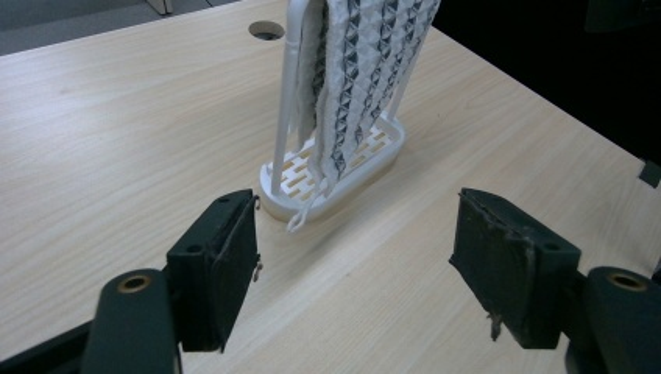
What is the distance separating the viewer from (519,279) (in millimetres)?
73

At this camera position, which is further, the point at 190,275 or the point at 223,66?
the point at 223,66

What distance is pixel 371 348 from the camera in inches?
9.56

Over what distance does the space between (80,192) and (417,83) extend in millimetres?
392

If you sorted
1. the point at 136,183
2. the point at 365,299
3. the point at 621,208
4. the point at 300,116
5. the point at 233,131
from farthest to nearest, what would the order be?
the point at 621,208, the point at 233,131, the point at 136,183, the point at 365,299, the point at 300,116

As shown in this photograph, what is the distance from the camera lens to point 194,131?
33.3 cm

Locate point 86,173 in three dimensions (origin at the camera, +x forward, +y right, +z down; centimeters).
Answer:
(28.5, -20.7, -1.1)

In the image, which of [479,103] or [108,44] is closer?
[108,44]

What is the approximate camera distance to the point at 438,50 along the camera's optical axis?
0.509 meters

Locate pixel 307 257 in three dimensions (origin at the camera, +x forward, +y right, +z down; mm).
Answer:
(275, -17, 58)

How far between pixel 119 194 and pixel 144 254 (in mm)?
63

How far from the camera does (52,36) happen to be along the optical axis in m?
1.338

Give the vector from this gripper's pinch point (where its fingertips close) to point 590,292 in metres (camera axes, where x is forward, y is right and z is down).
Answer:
(-0.050, 0.038, 0.013)

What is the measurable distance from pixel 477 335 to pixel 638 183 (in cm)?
32.4

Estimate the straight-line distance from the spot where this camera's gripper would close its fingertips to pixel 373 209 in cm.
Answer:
20.6

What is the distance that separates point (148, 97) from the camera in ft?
1.147

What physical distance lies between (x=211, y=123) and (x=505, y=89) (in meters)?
0.403

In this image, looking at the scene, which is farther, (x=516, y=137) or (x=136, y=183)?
(x=516, y=137)

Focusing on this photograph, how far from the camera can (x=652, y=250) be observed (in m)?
0.350

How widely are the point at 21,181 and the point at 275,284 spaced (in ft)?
0.732

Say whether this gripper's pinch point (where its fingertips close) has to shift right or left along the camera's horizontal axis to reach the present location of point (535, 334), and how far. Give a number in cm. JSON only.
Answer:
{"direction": "right", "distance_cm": 3.4}

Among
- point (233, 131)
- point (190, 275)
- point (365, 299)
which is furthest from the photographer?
point (233, 131)

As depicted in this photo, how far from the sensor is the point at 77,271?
0.238 m

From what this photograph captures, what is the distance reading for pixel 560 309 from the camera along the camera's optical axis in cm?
7.0

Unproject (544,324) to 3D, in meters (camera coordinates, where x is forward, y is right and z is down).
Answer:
(0.071, 0.046, 0.030)

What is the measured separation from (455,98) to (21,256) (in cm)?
46.8

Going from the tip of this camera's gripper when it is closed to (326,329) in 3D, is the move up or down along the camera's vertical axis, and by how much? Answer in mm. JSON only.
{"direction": "down", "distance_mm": 98}
